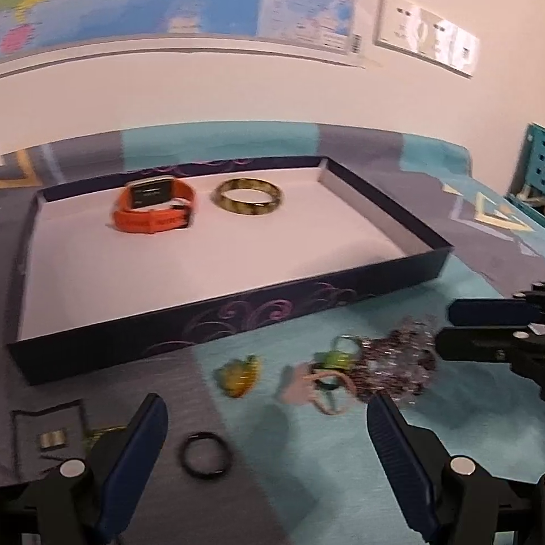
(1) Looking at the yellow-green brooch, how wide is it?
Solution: about 23 millimeters
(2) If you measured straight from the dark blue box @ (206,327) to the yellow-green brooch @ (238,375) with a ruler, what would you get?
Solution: about 30 millimeters
